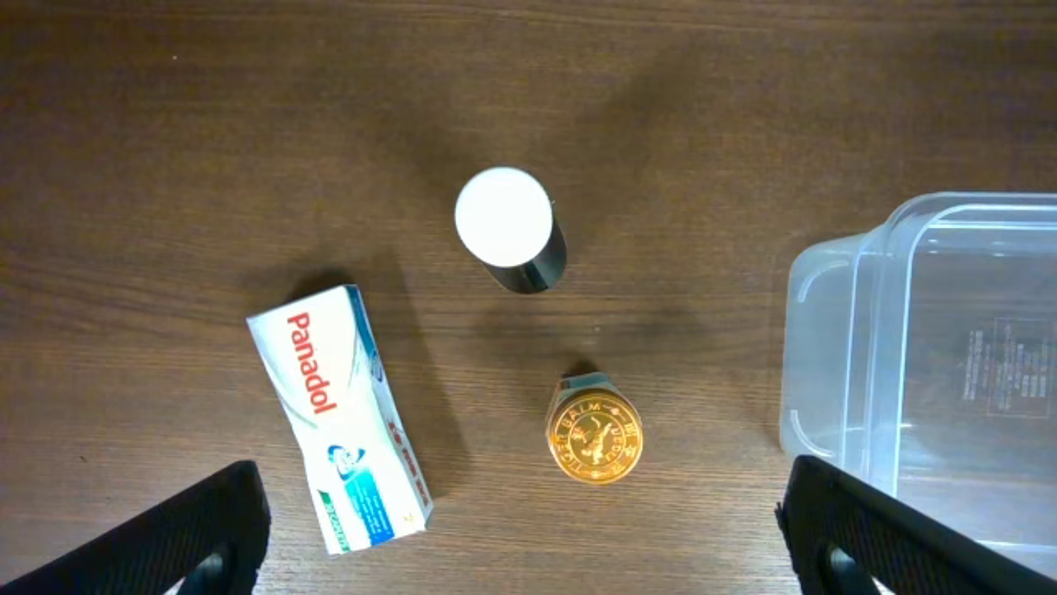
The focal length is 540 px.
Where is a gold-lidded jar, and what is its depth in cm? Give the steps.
Position in the image: (592, 420)
Edges: (547, 428), (641, 428)
Span in the image = 641 − 547 = 94 px
Physical span ≈ 3.9 cm
Depth = focal length × physical span / span in the image = 540 × 3.9 / 94 = 22.4 cm
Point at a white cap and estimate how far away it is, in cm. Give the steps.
Position in the image: (504, 215)
Edges: (469, 181), (539, 251)
Span in the image = √((539 − 469)² + (251 − 181)²) = 99 px
Physical span ≈ 3.1 cm
Depth = focal length × physical span / span in the image = 540 × 3.1 / 99 = 16.9 cm
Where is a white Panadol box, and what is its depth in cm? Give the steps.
Position in the image: (314, 339)
Edges: (301, 299), (384, 541)
Span in the image = √((384 − 301)² + (541 − 299)²) = 256 px
Physical span ≈ 12.0 cm
Depth = focal length × physical span / span in the image = 540 × 12.0 / 256 = 25.3 cm
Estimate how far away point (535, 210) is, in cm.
16.7
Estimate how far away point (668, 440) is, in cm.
27.4
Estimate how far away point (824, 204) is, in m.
0.269
